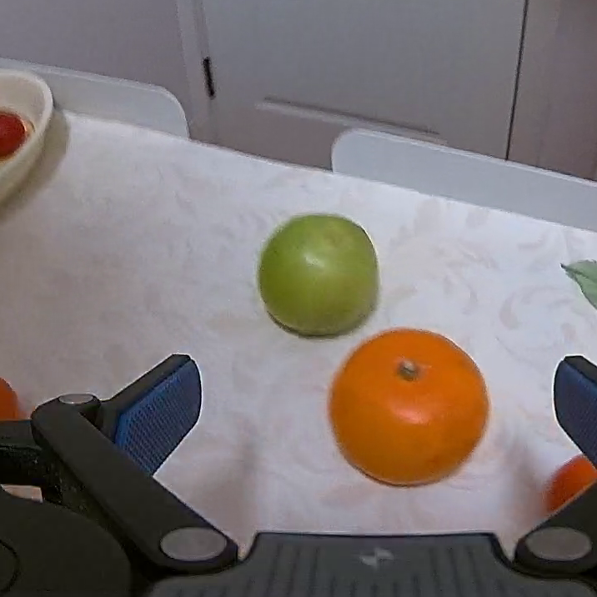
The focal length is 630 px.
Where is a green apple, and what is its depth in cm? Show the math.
Pixel: (316, 266)
Endpoints: (318, 214), (318, 335)
Apparent size = 335 - 214 = 121 px
Real size ≈ 5.1 cm
Distance from the camera = focal length · real size / apparent size = 630 · 5.1 / 121 = 26.6 cm
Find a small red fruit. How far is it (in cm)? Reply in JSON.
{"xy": [6, 131], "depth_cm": 36.6}
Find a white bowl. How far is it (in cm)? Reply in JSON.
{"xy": [20, 93], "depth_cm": 41.0}
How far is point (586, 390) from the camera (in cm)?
11.4
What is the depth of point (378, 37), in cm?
126.6
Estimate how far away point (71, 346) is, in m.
0.264
